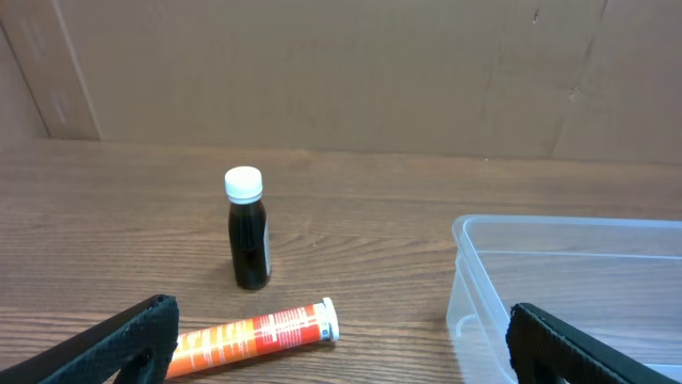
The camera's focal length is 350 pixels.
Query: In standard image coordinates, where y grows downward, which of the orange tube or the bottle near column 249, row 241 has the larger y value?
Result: the orange tube
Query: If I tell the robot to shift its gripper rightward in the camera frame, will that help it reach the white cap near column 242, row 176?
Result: no
